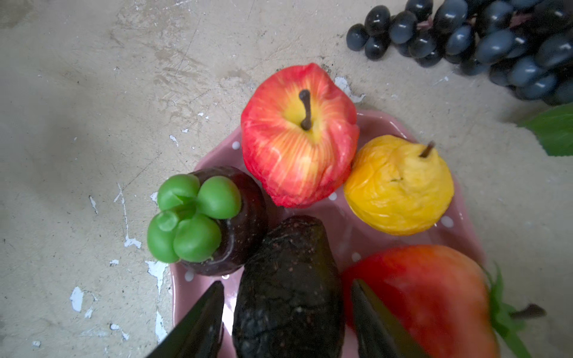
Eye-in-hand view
Operator: what depth is the dark avocado at
Not visible? Then just say "none".
Robot: 3.3 inches
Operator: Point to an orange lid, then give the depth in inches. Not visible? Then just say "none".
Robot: none
Operator: Say the depth of the point at <225, 286>.
Robot: 5.7 inches
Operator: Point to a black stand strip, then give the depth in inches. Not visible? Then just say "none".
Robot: none
Operator: I'm checking: the pink dotted fruit bowl at pixel <372, 122> further than 8 inches from the camera? Yes or no? Not visible? Then just say "none".
Robot: no
Operator: Work out how far the red fruit at pixel <428, 294> is from the camera's viewpoint. Not visible? Then just say "none".
Robot: 3.5 inches
Operator: If I drew a straight line from the point at <160, 200> to the point at <152, 230>, how long would it be?
Robot: 0.5 inches
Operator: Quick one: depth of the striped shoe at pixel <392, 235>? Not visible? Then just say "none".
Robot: none
